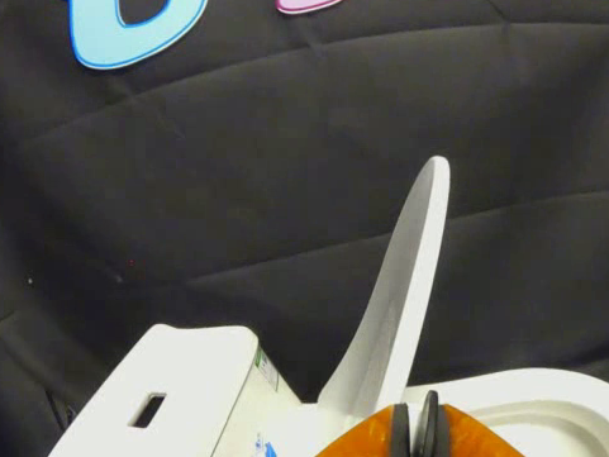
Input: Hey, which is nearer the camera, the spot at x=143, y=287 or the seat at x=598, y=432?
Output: seat at x=598, y=432
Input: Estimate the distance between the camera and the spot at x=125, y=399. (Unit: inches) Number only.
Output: 17.1
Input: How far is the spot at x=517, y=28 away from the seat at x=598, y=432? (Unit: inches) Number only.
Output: 29.7
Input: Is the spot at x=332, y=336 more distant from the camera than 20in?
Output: Yes
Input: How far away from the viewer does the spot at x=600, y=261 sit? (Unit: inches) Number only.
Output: 27.8
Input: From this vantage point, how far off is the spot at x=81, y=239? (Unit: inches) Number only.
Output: 31.1
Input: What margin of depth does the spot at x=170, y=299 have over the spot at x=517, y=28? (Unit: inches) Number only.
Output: 9.5
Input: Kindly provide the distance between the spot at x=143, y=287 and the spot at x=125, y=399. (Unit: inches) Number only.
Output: 15.9
